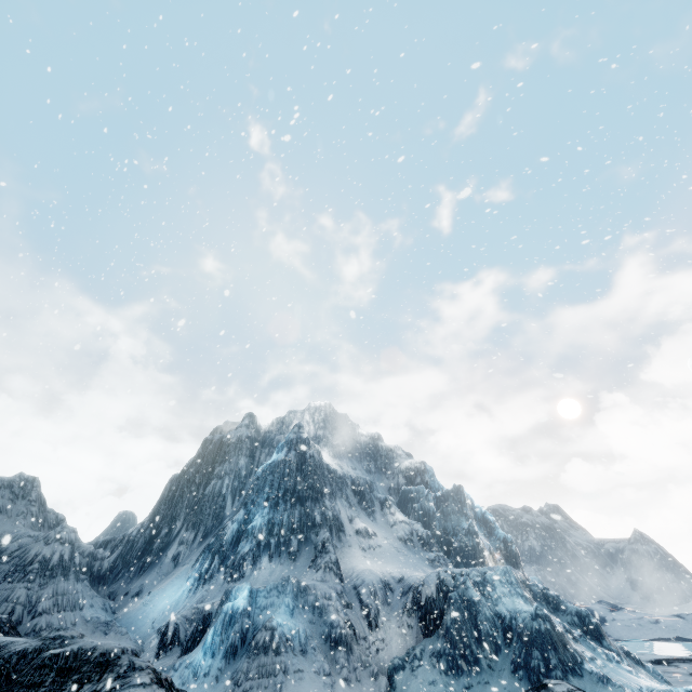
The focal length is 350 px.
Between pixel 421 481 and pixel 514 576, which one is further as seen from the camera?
pixel 421 481

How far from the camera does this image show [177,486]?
3981 centimetres

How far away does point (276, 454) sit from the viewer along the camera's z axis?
3531 centimetres

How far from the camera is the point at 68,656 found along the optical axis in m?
9.37

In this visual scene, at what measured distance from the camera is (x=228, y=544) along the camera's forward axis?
2752 centimetres

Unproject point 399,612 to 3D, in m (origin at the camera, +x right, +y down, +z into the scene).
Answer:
(3.00, 14.95, 19.41)

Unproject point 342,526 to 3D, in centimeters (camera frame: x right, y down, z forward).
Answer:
(-33, 1578, 3033)

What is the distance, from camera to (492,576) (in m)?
19.9

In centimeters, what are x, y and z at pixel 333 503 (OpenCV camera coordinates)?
(-118, 1498, 3294)

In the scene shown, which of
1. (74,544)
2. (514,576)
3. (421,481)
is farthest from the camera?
(421,481)

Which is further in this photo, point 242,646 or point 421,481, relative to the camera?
point 421,481

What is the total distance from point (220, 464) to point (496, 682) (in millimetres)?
34278

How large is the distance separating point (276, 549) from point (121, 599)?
1529 centimetres

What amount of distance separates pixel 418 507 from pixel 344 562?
45.4 feet

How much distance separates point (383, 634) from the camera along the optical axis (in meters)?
18.1

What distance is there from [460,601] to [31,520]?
31.1 meters

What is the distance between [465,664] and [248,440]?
34.3 metres

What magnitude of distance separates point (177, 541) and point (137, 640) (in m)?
12.4

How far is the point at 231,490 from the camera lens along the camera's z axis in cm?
3875

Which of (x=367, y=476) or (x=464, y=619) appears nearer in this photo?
(x=464, y=619)

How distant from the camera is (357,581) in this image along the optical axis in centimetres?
2202

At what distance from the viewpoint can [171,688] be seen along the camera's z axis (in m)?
9.44

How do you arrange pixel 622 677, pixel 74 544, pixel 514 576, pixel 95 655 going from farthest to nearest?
pixel 74 544 → pixel 514 576 → pixel 622 677 → pixel 95 655
